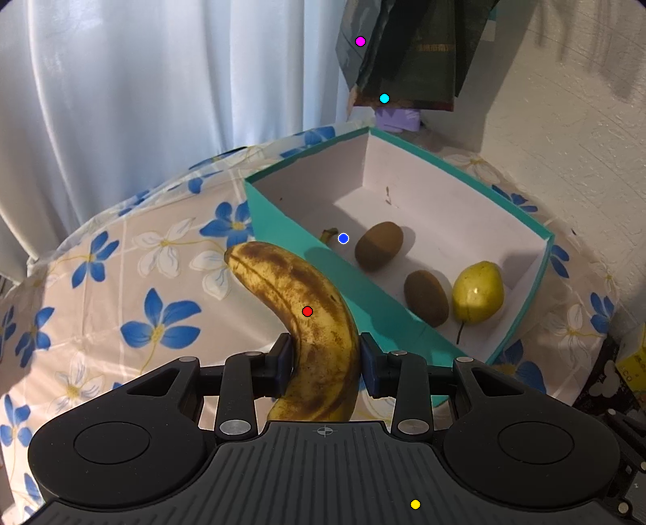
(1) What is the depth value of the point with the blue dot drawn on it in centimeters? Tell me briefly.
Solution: 40.2 cm, roughly.
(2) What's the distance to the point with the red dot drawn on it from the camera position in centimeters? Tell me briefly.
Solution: 13.3 cm or so.
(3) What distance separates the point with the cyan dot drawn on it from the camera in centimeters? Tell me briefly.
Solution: Somewhere near 43.8 cm.
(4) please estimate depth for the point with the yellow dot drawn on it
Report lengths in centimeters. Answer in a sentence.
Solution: The depth is 4.0 cm.
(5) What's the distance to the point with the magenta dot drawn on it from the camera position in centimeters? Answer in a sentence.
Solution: It's roughly 33.7 cm from the lens.
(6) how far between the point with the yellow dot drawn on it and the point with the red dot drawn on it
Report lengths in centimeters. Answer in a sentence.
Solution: I get 9.9 cm.
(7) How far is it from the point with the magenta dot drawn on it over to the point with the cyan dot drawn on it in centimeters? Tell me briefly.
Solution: Just about 11.9 cm.
